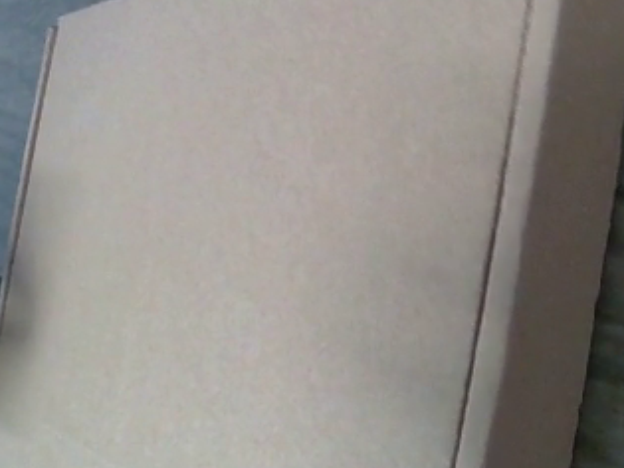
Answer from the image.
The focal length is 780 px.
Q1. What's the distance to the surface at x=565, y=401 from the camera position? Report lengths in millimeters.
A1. Roughly 138 mm

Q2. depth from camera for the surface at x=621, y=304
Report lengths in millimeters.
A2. Roughly 142 mm

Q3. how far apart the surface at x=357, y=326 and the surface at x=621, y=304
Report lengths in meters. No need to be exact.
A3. Roughly 0.05 m

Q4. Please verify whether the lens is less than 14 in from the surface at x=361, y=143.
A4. Yes

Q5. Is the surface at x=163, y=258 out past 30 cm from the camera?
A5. No

